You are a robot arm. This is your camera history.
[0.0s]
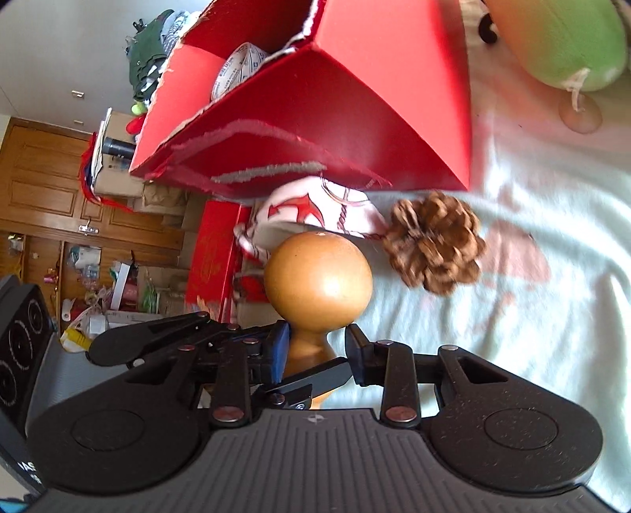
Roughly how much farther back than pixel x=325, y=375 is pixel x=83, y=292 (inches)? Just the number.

73.6

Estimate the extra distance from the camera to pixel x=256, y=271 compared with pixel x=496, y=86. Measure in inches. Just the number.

3.1

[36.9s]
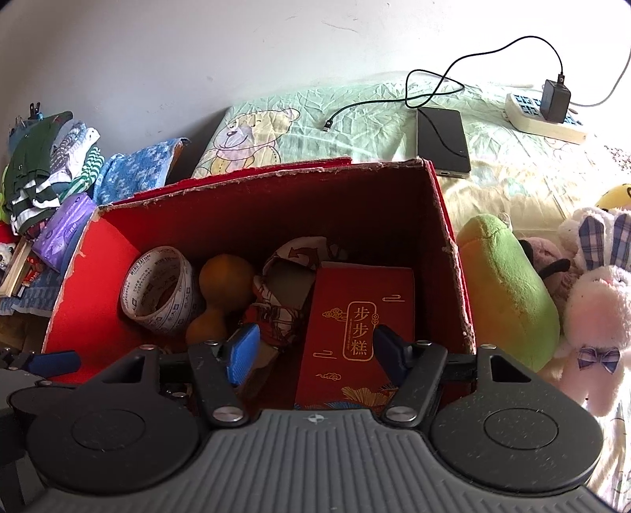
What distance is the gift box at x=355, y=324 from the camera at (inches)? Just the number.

8.5

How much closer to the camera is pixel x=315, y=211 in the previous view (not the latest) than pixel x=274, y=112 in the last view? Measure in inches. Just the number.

13.4

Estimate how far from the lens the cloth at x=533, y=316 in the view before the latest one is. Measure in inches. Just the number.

4.7

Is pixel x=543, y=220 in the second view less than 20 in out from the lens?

Yes

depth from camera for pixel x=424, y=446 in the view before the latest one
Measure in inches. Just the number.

1.8

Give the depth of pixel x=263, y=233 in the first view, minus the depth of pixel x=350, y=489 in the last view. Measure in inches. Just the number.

5.9

